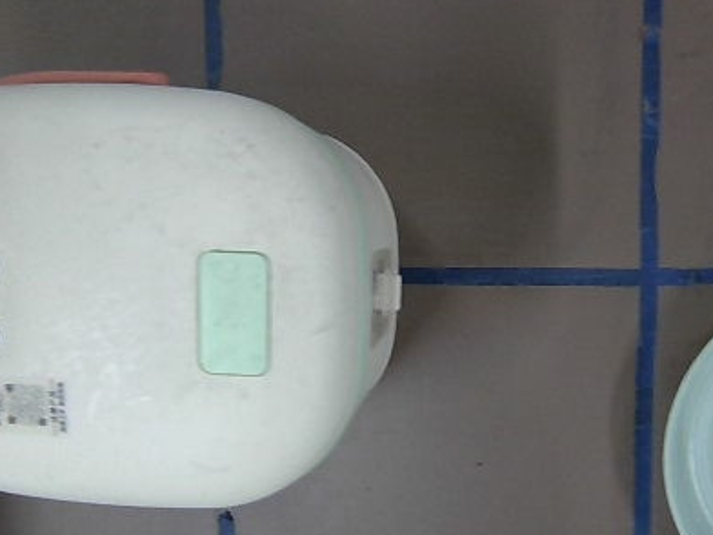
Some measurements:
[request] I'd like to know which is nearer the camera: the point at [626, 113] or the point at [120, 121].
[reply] point at [120, 121]
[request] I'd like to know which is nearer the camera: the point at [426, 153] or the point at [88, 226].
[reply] point at [88, 226]
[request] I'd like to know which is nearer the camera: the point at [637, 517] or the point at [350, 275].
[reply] point at [350, 275]
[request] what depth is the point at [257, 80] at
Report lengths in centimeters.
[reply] 49.5
